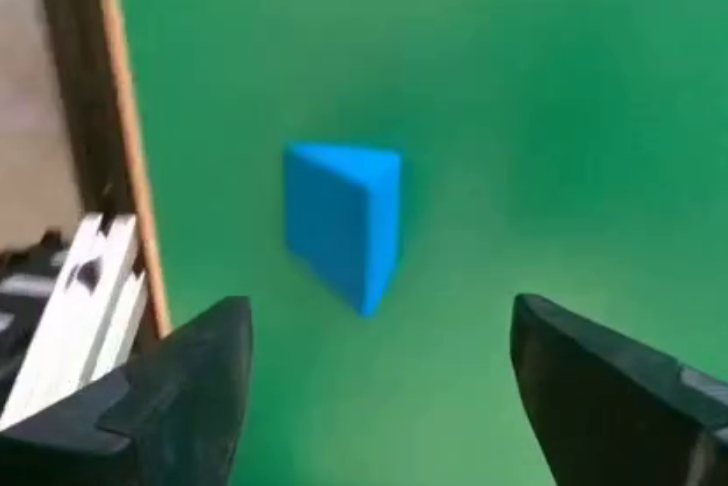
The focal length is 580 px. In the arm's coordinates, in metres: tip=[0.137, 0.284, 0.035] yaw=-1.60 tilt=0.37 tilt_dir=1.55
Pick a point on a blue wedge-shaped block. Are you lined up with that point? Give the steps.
Blue wedge-shaped block: pixel (343, 222)
Spot straight below the gripper: (431, 246)
Error right in the picture ~ -0.016 m
Error up in the picture ~ 0.010 m
Picture right, in the arm's axes = (cos(yaw), sin(yaw)) = (cos(-1.60), sin(-1.60)) = (-0.029, -1.000)
Picture up, in the arm's axes = (-sin(yaw), cos(yaw)) = (1.000, -0.029)
Move = error right * picture right + error up * picture up = -0.016 * (-0.029, -1.000) + 0.010 * (1.000, -0.029) = (0.010, 0.016) m
Target = tip + move = (0.137, 0.284) + (0.010, 0.016) = (0.147, 0.300) m
Distance to move = sqrt(0.010**2 + 0.016**2) = 0.019 m
Lined up (within 0.02 m)? 0.019 < 0.02, so yes
